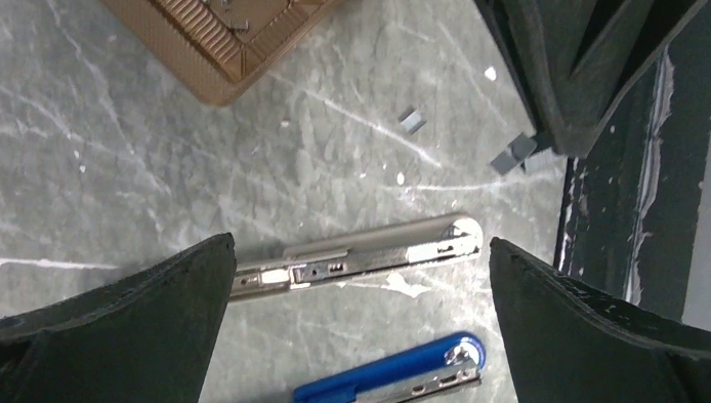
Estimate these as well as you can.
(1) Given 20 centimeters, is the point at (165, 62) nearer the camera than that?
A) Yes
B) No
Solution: B) No
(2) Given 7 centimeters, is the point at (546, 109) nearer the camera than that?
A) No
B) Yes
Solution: A) No
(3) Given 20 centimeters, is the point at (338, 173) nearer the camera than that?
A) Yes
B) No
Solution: B) No
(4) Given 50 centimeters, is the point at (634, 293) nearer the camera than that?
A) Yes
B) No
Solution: A) Yes
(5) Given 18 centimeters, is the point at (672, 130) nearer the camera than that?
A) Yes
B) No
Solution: B) No
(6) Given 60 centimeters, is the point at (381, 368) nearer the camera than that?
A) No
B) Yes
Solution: B) Yes
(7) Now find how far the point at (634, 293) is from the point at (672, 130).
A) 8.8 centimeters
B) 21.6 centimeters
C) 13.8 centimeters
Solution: C) 13.8 centimeters
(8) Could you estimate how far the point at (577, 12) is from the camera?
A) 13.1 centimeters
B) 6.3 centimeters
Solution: A) 13.1 centimeters
